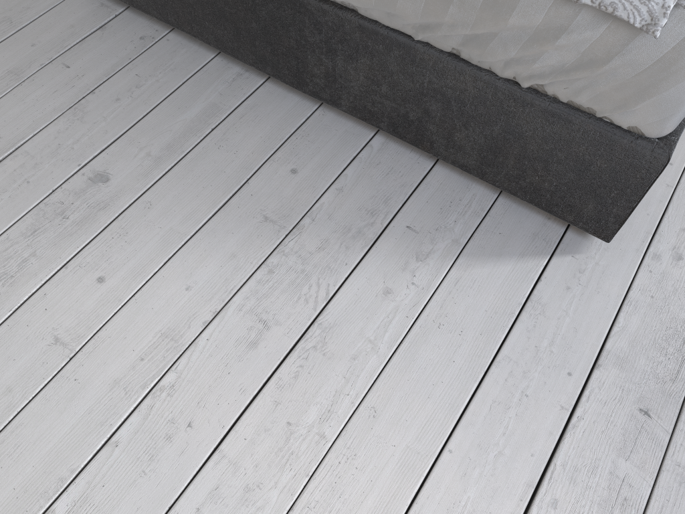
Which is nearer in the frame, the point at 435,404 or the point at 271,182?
the point at 435,404

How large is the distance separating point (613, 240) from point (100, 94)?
1331 millimetres

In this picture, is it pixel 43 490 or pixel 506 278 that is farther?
pixel 506 278

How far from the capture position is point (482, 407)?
1.14 m

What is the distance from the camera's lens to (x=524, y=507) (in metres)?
1.05

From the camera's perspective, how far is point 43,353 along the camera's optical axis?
1173mm

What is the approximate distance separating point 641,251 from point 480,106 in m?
0.50

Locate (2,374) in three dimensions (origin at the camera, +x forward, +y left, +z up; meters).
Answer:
(1.15, 0.66, -0.23)

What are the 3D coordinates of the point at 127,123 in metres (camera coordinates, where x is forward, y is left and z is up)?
(1.51, 0.55, 0.33)

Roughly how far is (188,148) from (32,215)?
0.39 metres

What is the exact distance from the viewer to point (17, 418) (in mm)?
1103

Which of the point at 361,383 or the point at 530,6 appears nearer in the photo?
the point at 530,6

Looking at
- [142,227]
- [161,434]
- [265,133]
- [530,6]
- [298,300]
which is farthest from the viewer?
[265,133]

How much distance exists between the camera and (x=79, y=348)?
1.18 meters

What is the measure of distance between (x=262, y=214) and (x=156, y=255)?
0.25m

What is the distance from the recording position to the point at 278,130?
1509 mm

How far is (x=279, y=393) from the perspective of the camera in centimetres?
114

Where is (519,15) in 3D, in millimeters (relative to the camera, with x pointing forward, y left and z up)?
(1035, -309, 417)

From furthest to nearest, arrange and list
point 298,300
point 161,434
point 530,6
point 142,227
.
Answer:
point 142,227
point 298,300
point 161,434
point 530,6

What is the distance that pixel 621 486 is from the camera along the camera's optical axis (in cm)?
107

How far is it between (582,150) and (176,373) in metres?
0.91

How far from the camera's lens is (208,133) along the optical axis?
150 cm

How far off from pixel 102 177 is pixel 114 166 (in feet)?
0.14
